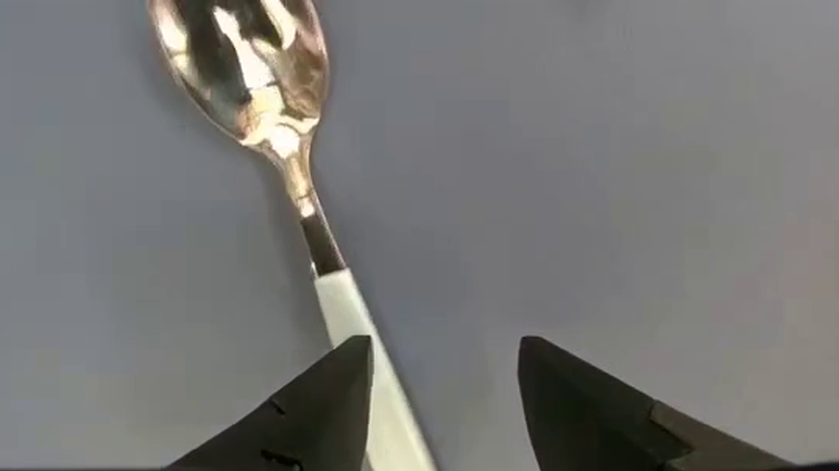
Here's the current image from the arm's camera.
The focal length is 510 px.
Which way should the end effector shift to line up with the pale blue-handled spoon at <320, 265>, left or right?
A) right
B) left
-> B
